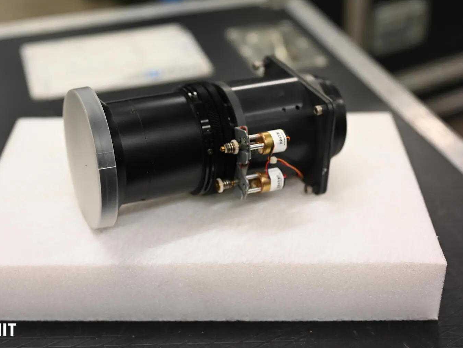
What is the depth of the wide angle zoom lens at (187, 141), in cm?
83.1
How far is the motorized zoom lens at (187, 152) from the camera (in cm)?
83.1
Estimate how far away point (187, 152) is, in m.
0.759
